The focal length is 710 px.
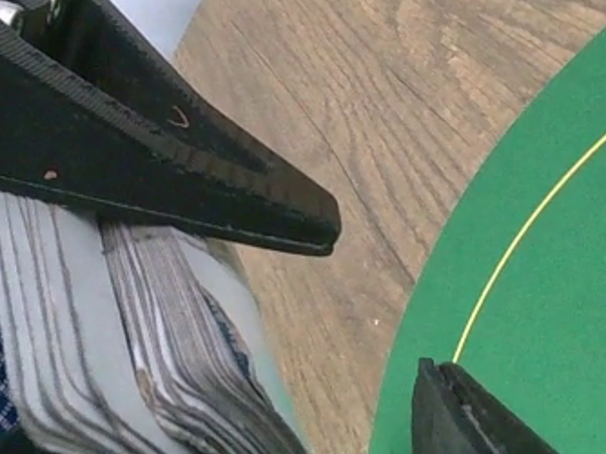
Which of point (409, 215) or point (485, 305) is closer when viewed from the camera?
point (485, 305)

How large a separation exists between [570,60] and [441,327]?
126 millimetres

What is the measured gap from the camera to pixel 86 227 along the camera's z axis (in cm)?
9.8

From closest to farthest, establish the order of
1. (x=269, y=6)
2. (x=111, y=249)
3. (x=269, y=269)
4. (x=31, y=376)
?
(x=31, y=376)
(x=111, y=249)
(x=269, y=269)
(x=269, y=6)

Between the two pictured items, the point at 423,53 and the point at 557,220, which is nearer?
the point at 557,220

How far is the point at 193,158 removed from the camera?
107mm

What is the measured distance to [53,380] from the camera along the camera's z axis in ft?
0.255

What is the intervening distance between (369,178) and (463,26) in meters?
0.091

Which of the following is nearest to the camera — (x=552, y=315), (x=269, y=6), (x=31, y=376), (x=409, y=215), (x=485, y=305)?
(x=31, y=376)

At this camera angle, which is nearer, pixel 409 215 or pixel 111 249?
pixel 111 249

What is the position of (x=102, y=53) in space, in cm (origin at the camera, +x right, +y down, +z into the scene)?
(-3.8, -3.2, 12.8)

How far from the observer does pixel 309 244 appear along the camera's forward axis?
119 millimetres

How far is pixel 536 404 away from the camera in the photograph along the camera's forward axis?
0.916 ft

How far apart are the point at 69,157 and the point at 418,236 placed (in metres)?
0.263

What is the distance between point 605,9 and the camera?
0.280m

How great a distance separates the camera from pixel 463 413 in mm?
81

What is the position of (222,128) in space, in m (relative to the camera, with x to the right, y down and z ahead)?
(-0.015, -0.018, 0.128)

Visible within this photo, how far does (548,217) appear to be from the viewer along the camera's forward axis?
28.6cm

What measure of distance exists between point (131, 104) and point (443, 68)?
24.5 cm

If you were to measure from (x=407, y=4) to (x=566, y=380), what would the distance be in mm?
205

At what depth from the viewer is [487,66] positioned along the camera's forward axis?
32.3 centimetres

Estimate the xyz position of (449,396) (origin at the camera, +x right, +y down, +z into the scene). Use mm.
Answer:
(17, 20, 86)

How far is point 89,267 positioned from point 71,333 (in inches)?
0.45
